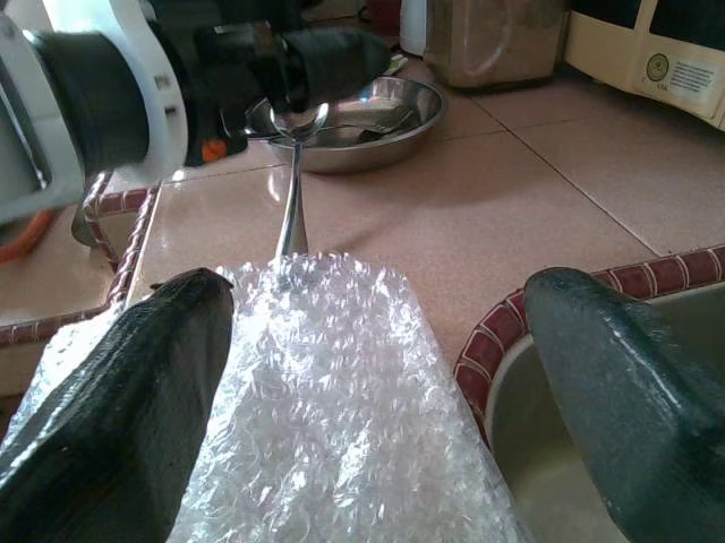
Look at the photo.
the bubble wrap located at 330,396 distance from viewpoint = 14.6cm
camera range to the spot at 424,46 = 53.6cm
the spot at 363,190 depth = 32.3cm
the spot at 551,84 depth from viewpoint = 44.3cm
the spot at 602,300 vs the spot at 706,408 depth delta = 2.1cm
more remote of the spot at 107,164 and the spot at 547,45 = the spot at 547,45
the spot at 424,46 / the spot at 107,164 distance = 47.1cm
measured distance the spot at 363,190 to the bubble wrap located at 330,396 = 20.2cm
